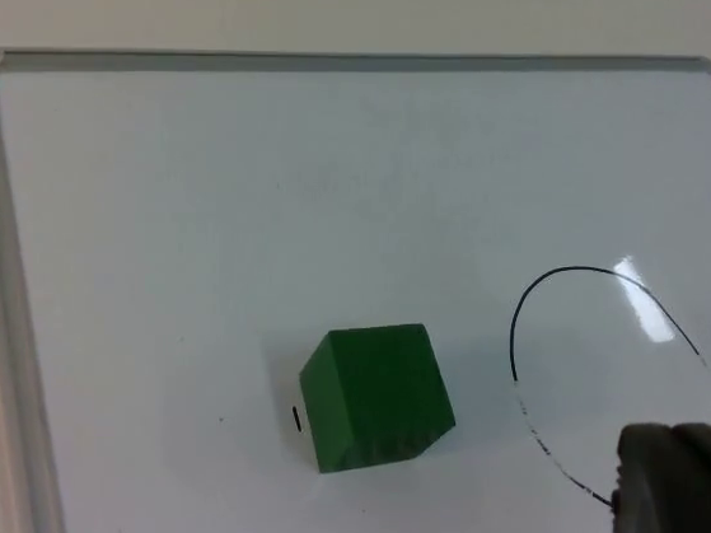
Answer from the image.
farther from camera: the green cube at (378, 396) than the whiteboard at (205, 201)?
No
